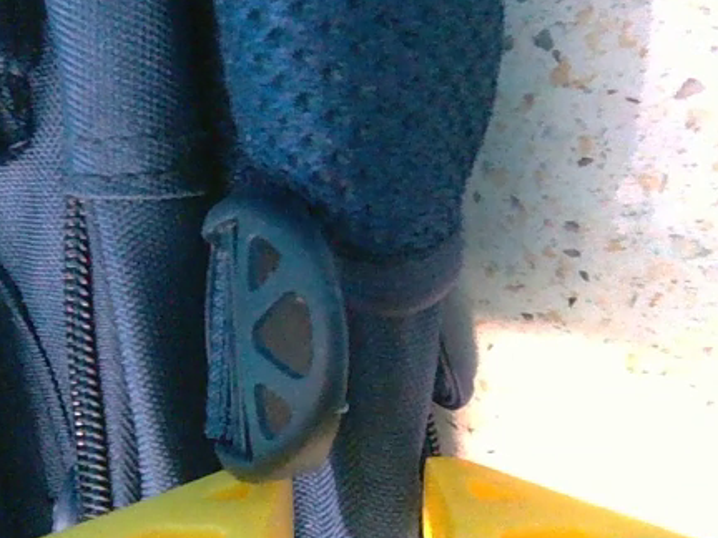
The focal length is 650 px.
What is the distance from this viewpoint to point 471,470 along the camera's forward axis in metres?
0.09

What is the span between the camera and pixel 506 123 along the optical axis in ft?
0.35

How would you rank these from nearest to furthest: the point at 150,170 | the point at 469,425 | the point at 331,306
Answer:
1. the point at 331,306
2. the point at 150,170
3. the point at 469,425

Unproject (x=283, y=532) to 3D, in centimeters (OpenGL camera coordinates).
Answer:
(-1.0, -3.3, -8.3)

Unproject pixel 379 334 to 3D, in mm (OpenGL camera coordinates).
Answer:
(3, -8, -84)

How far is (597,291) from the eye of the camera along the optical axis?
104 millimetres

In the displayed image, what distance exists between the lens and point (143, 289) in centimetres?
10.1

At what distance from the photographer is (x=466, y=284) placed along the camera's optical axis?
0.12m

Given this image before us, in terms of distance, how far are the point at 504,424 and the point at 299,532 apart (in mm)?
42

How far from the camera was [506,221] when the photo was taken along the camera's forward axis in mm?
111

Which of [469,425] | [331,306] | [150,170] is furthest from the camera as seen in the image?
[469,425]

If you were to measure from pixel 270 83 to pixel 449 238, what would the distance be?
0.03 meters

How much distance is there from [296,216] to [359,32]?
0.86 inches

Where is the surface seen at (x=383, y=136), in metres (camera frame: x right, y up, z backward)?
(0.003, 0.016, -0.076)

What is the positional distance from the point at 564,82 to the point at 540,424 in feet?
0.19

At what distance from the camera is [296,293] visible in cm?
7.4

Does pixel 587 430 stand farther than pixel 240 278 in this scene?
Yes

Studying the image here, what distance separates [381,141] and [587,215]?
43 millimetres

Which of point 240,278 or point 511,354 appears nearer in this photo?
point 240,278

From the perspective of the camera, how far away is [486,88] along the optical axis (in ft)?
0.28

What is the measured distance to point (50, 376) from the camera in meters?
0.15
